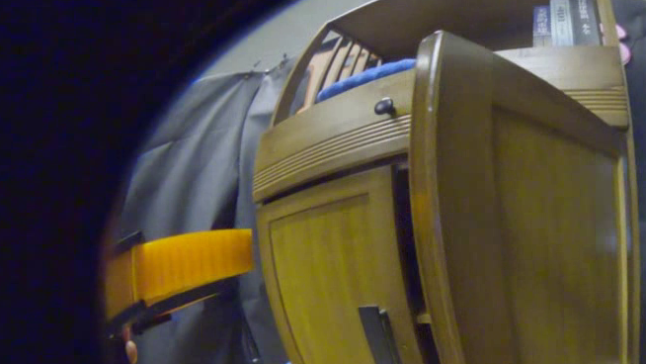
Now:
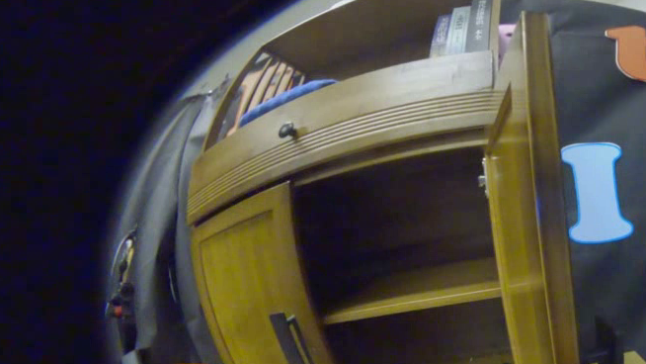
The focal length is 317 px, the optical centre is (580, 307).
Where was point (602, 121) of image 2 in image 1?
out of view
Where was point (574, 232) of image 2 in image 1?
out of view
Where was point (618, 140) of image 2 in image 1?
out of view
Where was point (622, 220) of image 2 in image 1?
out of view
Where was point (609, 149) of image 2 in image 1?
out of view
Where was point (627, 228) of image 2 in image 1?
out of view
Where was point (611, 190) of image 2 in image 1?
out of view
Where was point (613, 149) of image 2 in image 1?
out of view
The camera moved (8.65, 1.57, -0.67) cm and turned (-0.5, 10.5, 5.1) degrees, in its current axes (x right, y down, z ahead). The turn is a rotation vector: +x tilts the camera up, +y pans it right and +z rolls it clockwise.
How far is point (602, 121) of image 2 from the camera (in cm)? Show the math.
Same point in image 1: out of view, so can't triangulate
Depth ~ 78.5 cm
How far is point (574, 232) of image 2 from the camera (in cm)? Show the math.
Same point in image 1: out of view, so can't triangulate
Depth ~ 84.1 cm
